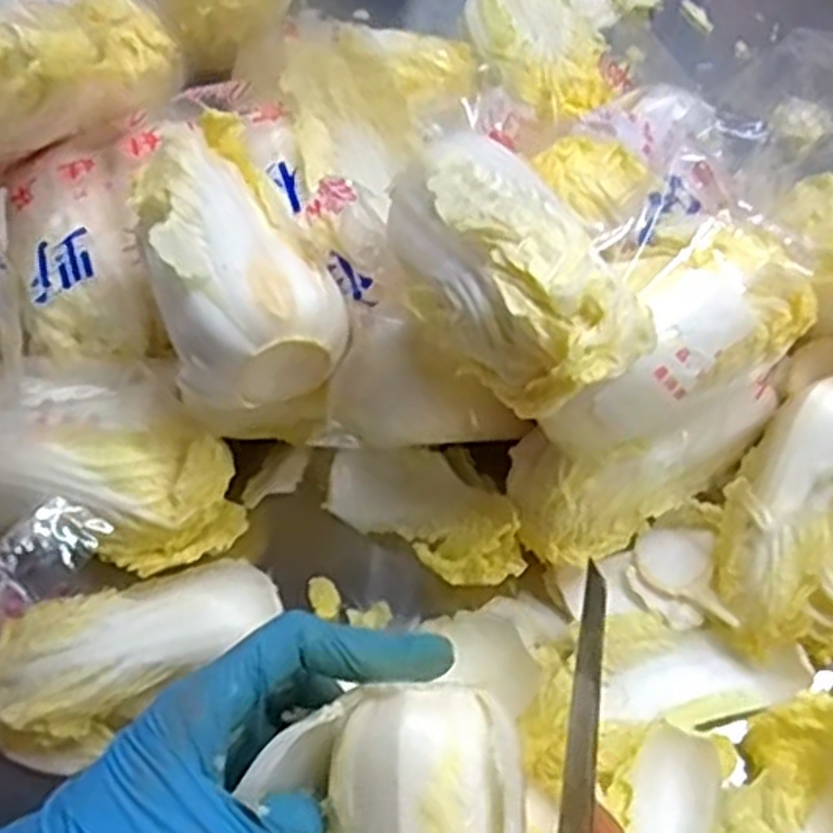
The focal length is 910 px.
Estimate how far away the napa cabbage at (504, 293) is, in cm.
34.1
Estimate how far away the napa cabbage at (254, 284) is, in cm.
41.8
